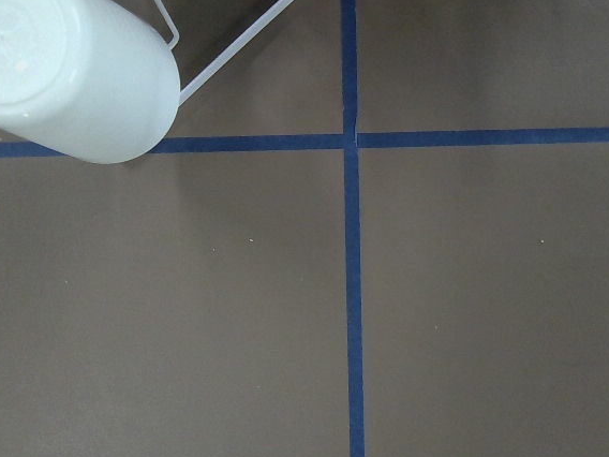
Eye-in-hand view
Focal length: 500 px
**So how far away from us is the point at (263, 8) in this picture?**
about 12.7 in

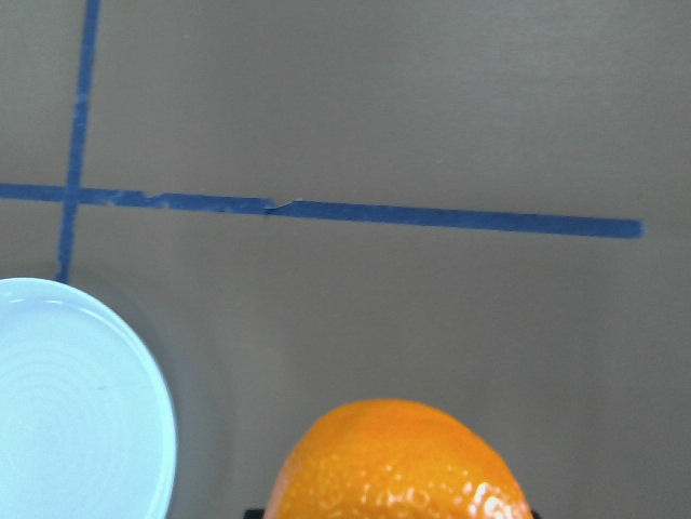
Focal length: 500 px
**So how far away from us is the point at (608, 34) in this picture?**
about 10.7 in

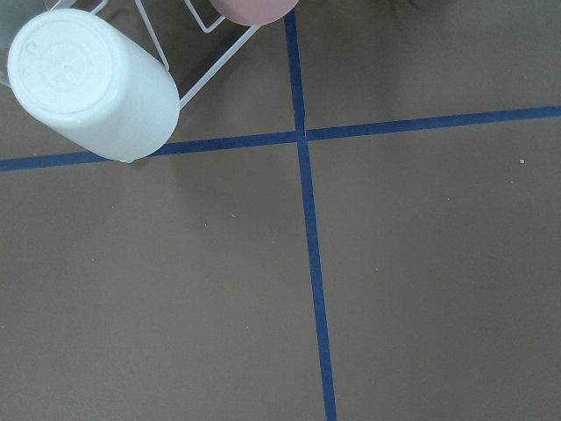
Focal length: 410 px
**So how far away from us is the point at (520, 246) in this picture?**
about 14.7 in

